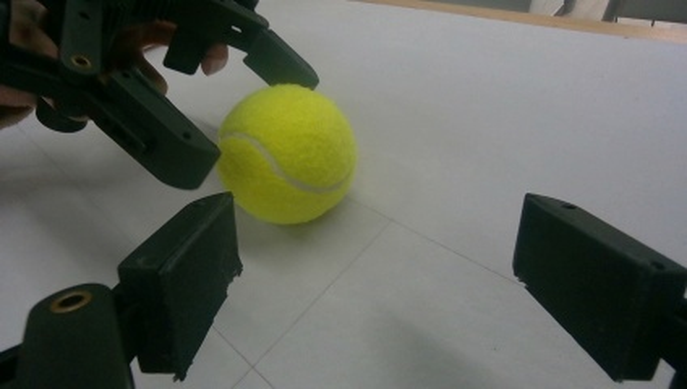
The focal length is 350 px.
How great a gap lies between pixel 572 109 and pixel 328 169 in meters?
0.19

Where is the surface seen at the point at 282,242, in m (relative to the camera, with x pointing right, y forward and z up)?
(-0.030, 0.176, -0.024)

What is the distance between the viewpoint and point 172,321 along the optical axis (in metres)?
0.07

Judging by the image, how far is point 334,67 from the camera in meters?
0.32

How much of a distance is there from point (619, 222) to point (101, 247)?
0.857 feet

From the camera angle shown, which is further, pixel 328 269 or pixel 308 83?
pixel 308 83

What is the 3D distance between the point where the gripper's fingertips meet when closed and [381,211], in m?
0.07

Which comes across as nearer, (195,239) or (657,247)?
(195,239)

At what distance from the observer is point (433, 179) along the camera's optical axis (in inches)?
7.90

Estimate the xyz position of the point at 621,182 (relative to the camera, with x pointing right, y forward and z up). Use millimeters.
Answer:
(149, 186, 6)

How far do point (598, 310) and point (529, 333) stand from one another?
7.4 centimetres

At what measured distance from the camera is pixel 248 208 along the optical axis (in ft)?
0.52

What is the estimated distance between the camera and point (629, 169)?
0.634ft

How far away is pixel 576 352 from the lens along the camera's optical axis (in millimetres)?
127

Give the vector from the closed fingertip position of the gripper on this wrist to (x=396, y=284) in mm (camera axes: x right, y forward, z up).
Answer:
(14, 41, -33)

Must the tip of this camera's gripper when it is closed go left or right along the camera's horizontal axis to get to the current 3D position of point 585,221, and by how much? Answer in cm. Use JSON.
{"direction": "right", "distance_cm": 4.4}

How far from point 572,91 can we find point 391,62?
0.15 meters

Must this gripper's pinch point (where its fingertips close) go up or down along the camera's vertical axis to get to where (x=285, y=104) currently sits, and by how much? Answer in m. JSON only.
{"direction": "up", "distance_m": 0.044}

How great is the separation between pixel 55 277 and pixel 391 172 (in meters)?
0.18

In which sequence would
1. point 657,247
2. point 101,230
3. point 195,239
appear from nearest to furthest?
point 195,239 < point 657,247 < point 101,230

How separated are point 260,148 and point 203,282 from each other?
0.08m

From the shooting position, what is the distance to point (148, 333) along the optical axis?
0.07 m

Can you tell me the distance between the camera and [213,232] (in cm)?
8.2

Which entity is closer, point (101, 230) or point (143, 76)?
point (143, 76)

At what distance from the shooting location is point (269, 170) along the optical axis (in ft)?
0.47

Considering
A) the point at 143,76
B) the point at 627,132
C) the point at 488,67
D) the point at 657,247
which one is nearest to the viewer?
the point at 143,76

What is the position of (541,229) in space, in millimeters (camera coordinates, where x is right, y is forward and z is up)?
(45, 80, -8)
